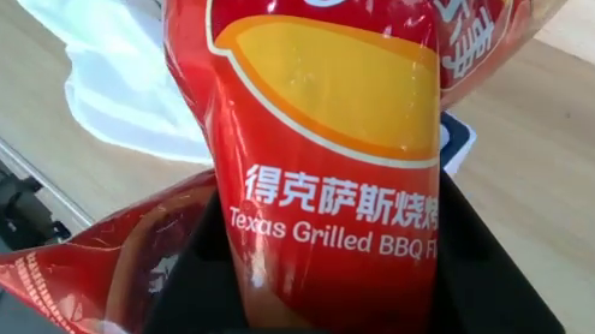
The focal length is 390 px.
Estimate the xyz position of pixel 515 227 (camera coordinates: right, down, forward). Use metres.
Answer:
(0.195, 0.054, 0.350)

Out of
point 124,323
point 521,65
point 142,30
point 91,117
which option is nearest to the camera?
point 124,323

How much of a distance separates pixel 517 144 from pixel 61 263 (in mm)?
427

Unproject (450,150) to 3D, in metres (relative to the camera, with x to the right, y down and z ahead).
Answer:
(0.120, -0.013, 0.307)

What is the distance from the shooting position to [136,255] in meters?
0.09

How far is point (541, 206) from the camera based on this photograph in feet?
1.20

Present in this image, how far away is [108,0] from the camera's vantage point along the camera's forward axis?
0.871 ft

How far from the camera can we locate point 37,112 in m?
0.38

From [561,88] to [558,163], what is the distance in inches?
4.68

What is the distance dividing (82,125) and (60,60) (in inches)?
4.04

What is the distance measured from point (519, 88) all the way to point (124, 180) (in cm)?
43.7

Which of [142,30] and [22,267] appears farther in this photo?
[142,30]

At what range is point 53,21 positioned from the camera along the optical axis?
11.29 inches

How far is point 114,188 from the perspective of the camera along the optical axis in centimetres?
34.2

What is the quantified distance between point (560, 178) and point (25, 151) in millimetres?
511

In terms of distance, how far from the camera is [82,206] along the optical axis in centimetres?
33.4

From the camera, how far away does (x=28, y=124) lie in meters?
0.38

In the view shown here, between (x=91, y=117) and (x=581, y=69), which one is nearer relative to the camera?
(x=91, y=117)

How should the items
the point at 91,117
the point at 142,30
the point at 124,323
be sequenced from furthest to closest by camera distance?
the point at 91,117
the point at 142,30
the point at 124,323

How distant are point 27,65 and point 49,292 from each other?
0.43m

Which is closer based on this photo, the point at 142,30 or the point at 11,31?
the point at 142,30

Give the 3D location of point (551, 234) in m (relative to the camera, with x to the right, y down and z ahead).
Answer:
(0.228, 0.061, 0.350)

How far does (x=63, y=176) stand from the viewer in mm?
347
